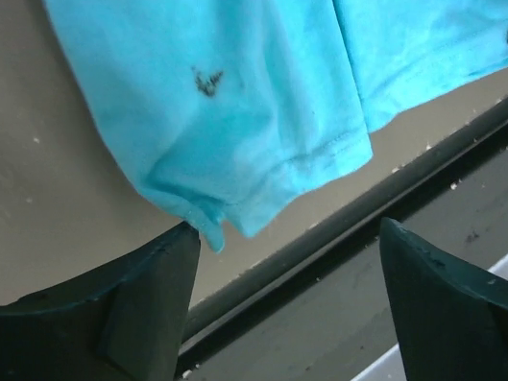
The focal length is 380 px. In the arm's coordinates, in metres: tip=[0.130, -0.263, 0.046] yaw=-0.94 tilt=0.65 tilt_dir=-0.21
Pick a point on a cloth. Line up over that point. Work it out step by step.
Cloth: pixel (238, 73)
Where the gripper would land: (261, 201)
Gap right in the image ≈ -0.008 m
Gap up in the image ≈ 0.058 m
Image right, in the arm's axes = (cos(yaw), sin(yaw)) = (cos(-0.94), sin(-0.94)) = (0.590, -0.808)
Image up, in the arm's axes = (-sin(yaw), cos(yaw)) = (0.808, 0.590)
Move = gap right × image right + gap up × image up = -0.008 × (0.590, -0.808) + 0.058 × (0.808, 0.590) = (0.042, 0.041) m
Goal = tip + move = (0.130, -0.263) + (0.042, 0.041) = (0.172, -0.222) m
Length of the move = √(0.042² + 0.041²) = 0.059 m
Lined up already (within 0.02 m)? 0.059 ≥ 0.02, so no
